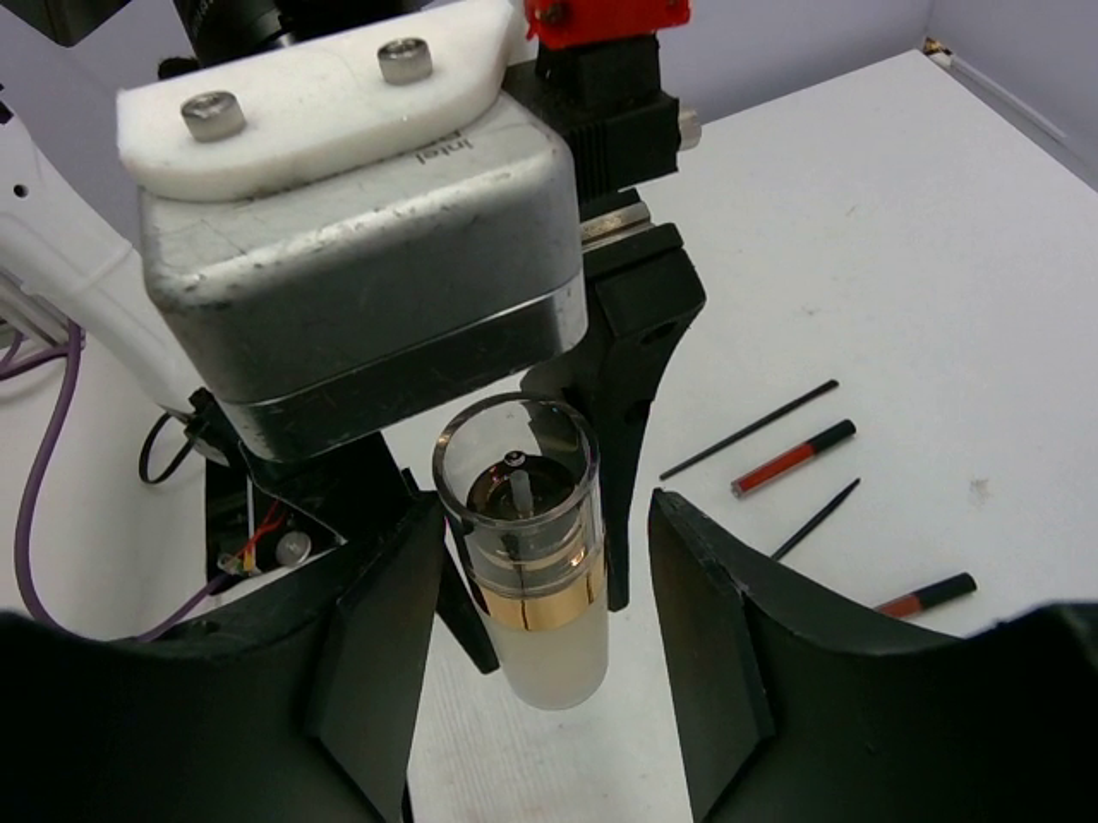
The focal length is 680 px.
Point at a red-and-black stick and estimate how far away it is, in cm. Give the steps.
Position in the image: (793, 458)
Endpoints: (735, 491), (855, 425)
Size in pixels = √((855 - 735)² + (491 - 425)²) = 137 px
Actual size ≈ 10.5 cm
Distance from the camera = focal length · actual size / size in pixels = 680 · 10.5 / 137 = 52.1 cm
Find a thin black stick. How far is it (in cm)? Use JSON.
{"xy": [750, 429], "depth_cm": 52.6}
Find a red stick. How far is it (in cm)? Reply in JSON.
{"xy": [927, 595], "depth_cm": 43.0}
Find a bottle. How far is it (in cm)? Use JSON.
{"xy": [536, 592], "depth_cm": 14.8}
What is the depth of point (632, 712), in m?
0.434
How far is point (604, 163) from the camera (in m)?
0.071
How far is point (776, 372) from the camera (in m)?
0.551
